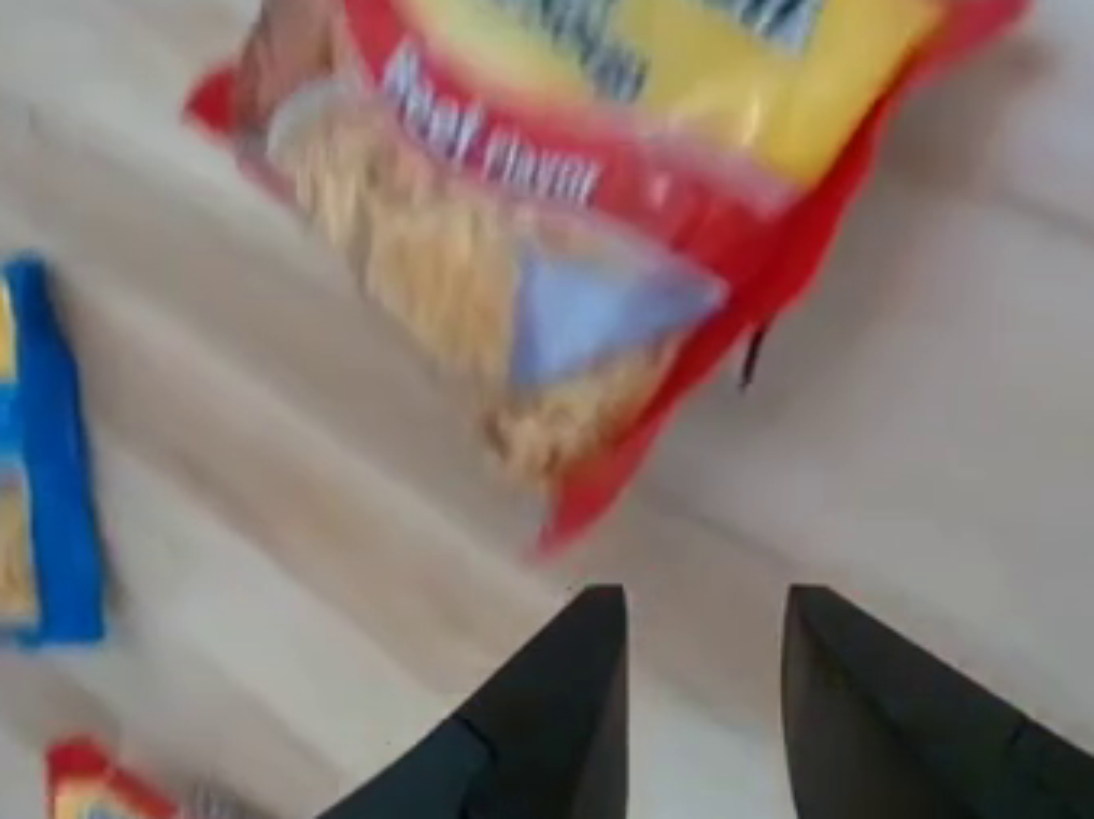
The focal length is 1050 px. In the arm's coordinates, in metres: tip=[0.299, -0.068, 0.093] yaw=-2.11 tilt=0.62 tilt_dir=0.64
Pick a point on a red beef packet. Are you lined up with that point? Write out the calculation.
Red beef packet: at (582, 159)
Spot straight below the gripper: (964, 494)
Error right in the image ≈ -0.052 m
Error up in the image ≈ 0.058 m
Image right, in the arm's axes = (cos(yaw), sin(yaw)) = (cos(-2.11), sin(-2.11)) = (-0.513, -0.858)
Image up, in the arm's axes = (-sin(yaw), cos(yaw)) = (0.858, -0.513)
Move = error right × image right + error up × image up = -0.052 × (-0.513, -0.858) + 0.058 × (0.858, -0.513) = (0.076, 0.015) m
Goal = tip + move = (0.299, -0.068) + (0.076, 0.015) = (0.375, -0.053) m
Distance to move = √(0.076² + 0.015²) = 0.077 m
Lined up (within 0.02 m)? 0.077 ≥ 0.02, so no
